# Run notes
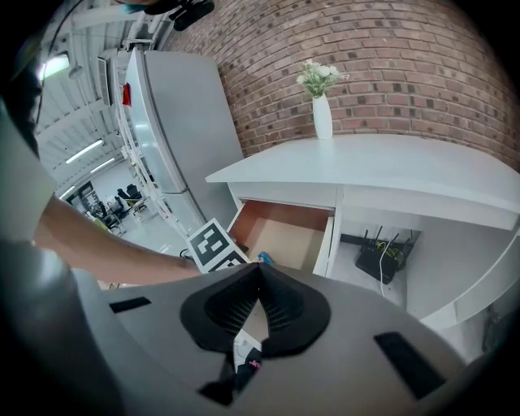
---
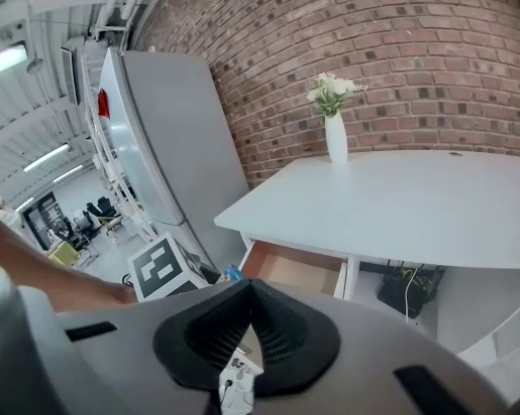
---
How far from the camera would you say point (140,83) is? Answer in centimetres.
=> 42.5 centimetres.
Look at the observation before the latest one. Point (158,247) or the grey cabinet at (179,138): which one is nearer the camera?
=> The grey cabinet at (179,138).
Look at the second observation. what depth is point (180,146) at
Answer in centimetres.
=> 62.4 centimetres.
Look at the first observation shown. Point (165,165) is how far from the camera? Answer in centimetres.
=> 48.9 centimetres.
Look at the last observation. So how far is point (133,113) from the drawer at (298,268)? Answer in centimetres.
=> 83.2 centimetres.
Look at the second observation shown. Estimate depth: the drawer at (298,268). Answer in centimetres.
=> 46.9 centimetres.
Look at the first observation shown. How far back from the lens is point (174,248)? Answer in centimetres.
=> 152.7 centimetres.
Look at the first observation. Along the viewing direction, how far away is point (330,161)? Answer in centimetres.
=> 19.6 centimetres.
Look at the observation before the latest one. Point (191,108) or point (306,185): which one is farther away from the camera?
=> Point (191,108).
